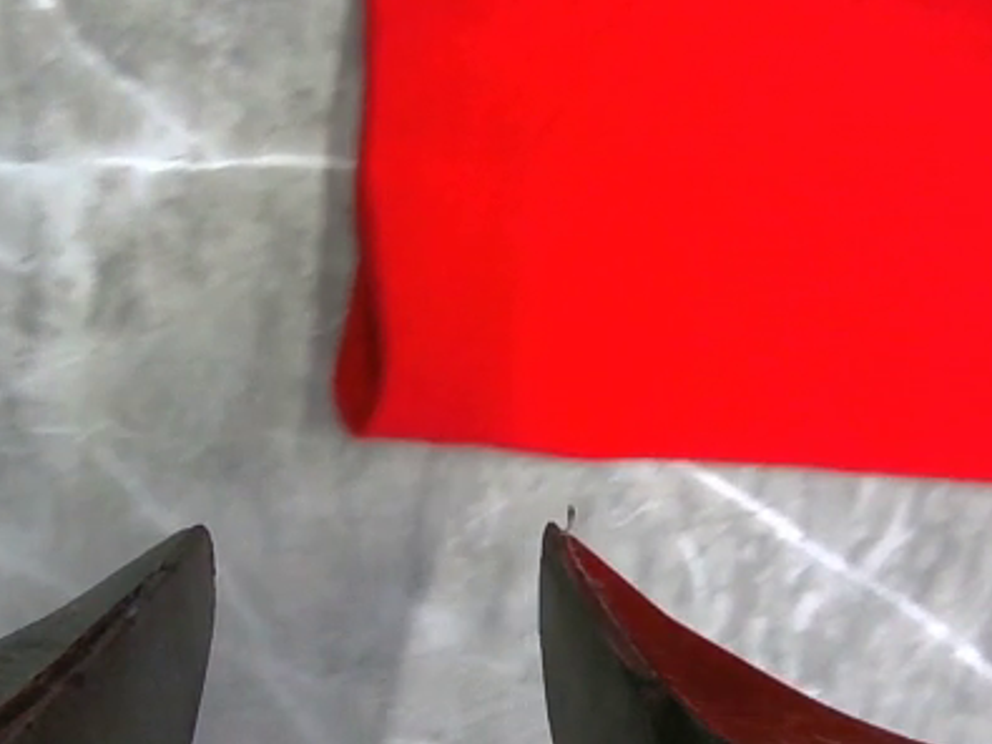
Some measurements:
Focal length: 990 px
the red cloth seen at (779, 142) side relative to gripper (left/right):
right
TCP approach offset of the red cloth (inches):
2.6
